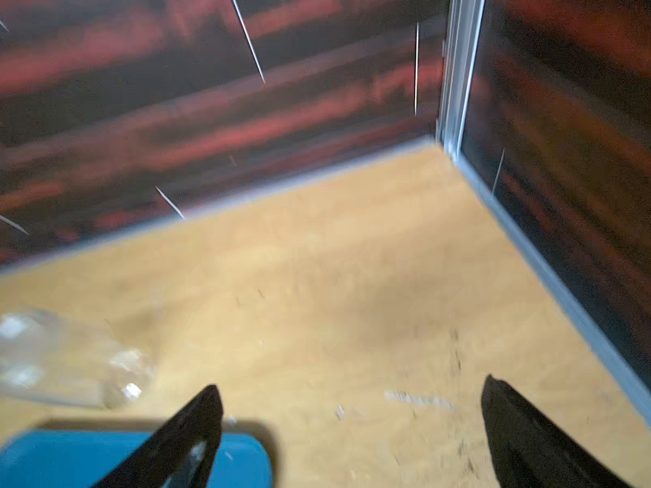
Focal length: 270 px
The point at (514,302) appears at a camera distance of 11in.
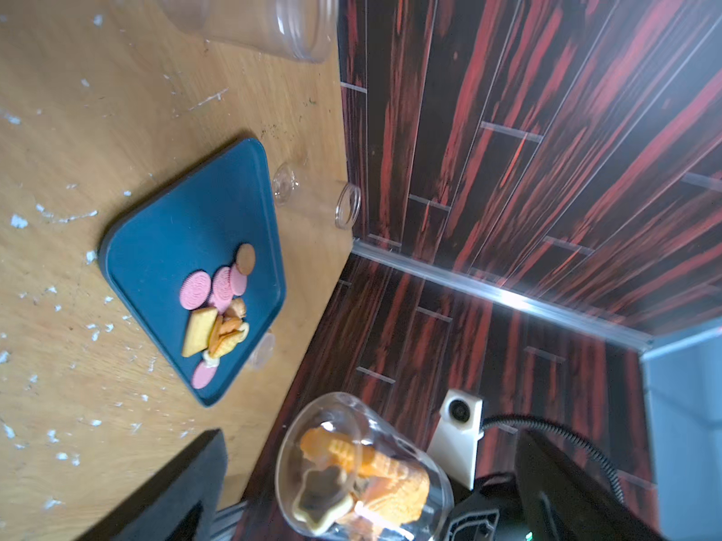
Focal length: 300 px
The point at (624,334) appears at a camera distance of 34in.
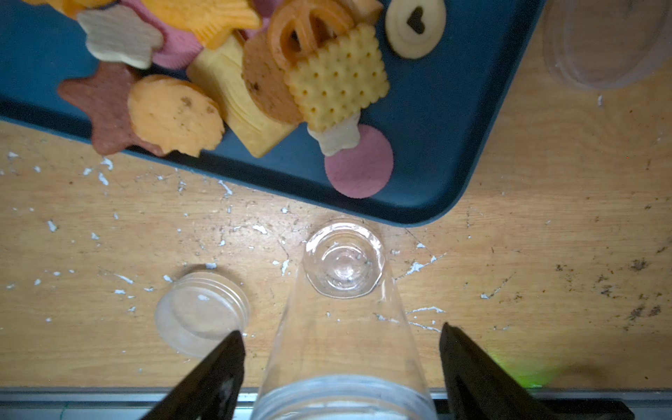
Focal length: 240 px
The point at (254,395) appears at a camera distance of 9in.
